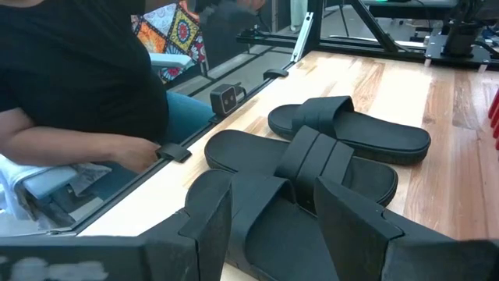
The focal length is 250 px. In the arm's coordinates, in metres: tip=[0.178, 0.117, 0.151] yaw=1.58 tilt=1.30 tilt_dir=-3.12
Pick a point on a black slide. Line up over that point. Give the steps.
Black slide: pixel (385, 141)
Where the gripper would land: below the image
Offset right in the image ≈ 0.174 m
Offset up in the image ≈ 0.212 m
Image right, in the arm's axes = (cos(yaw), sin(yaw)) = (cos(1.58), sin(1.58)) = (-0.009, 1.000)
Image up, in the arm's axes = (-sin(yaw), cos(yaw)) = (-1.000, -0.009)
Move = offset right × image right + offset up × image up = 0.174 × (-0.009, 1.000) + 0.212 × (-1.000, -0.009) = (-0.214, 0.172) m
New position = tip + move = (0.178, 0.117) + (-0.214, 0.172) = (-0.036, 0.289) m
Distance to move = √((-0.214)² + 0.172²) = 0.275 m
Lined up before the move (within 0.02 m)? 0.275 ≥ 0.02, so no
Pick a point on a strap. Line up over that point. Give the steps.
Strap: pixel (316, 112)
Where the gripper would land: below the image
Offset right in the image ≈ 0.082 m
Offset up in the image ≈ 0.256 m
Image right, in the arm's axes = (cos(yaw), sin(yaw)) = (cos(1.58), sin(1.58)) = (-0.009, 1.000)
Image up, in the arm's axes = (-sin(yaw), cos(yaw)) = (-1.000, -0.009)
Move = offset right × image right + offset up × image up = 0.082 × (-0.009, 1.000) + 0.256 × (-1.000, -0.009) = (-0.257, 0.080) m
New position = tip + move = (0.178, 0.117) + (-0.257, 0.080) = (-0.079, 0.197) m
Distance to move = √((-0.257)² + 0.080²) = 0.269 m
Lined up before the move (within 0.02 m)? 0.269 ≥ 0.02, so no
